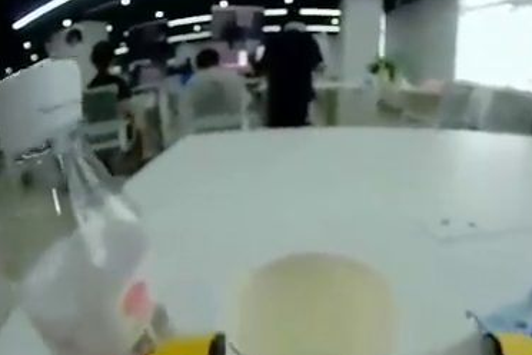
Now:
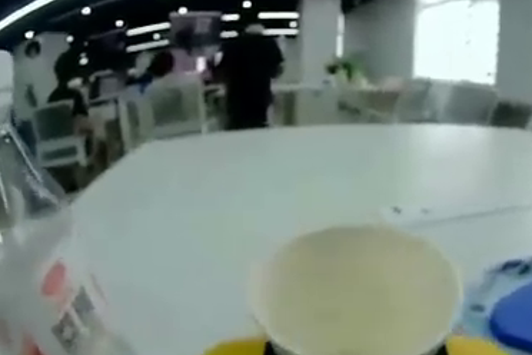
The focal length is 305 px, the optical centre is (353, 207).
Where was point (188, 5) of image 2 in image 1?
out of view
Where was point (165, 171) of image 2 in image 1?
[209, 166]
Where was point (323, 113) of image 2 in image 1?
[365, 114]
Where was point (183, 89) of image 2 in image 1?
[224, 83]
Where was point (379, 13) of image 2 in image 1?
[421, 14]
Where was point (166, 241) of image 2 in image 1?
[214, 240]
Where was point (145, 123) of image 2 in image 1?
[185, 115]
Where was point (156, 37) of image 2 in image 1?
[197, 29]
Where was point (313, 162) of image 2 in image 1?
[360, 166]
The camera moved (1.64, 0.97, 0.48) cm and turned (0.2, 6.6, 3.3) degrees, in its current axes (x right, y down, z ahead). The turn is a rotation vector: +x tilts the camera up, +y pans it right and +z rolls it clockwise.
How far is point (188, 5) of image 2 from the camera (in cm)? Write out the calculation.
In image 1: out of view, so can't triangulate
Depth by eye ≈ 410.8 cm
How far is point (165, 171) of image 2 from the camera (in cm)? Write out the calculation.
In image 1: (209, 166)
Lens distortion: too large to triangulate
Depth by eye ≈ 46.9 cm
